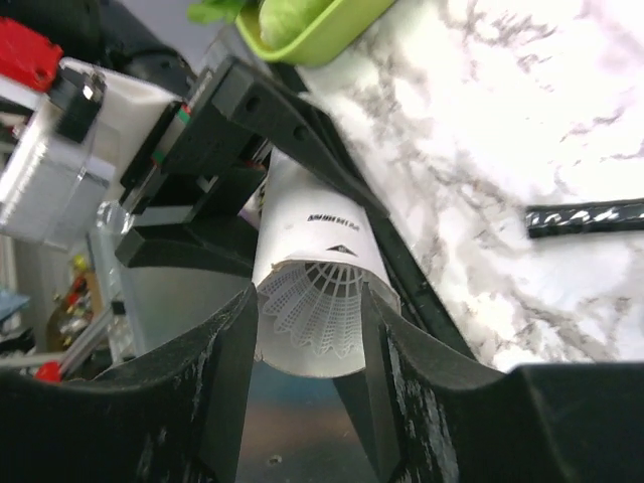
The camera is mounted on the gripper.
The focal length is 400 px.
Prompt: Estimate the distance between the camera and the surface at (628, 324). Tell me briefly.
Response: Around 30.1 centimetres.

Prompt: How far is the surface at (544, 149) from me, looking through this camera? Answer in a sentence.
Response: Its depth is about 35.1 centimetres.

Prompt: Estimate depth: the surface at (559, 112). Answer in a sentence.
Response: I'd estimate 34.8 centimetres.

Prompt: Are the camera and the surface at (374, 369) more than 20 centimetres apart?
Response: no

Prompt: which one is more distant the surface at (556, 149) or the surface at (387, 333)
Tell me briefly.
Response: Farther: the surface at (556, 149)

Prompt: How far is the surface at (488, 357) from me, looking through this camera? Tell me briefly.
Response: Roughly 35.9 centimetres from the viewpoint.

